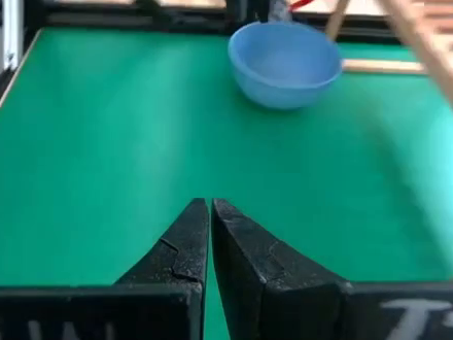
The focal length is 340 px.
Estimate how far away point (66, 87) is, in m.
0.490
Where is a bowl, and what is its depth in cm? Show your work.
Location: (284, 57)
Edge pixels: (233, 65), (341, 65)
Size in pixels = 341 - 233 = 108 px
Physical size ~ 14.4 cm
Depth = focal length * physical size / size in pixels = 340 * 14.4 / 108 = 45.3 cm
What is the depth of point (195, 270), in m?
0.062
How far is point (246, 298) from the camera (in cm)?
7.1
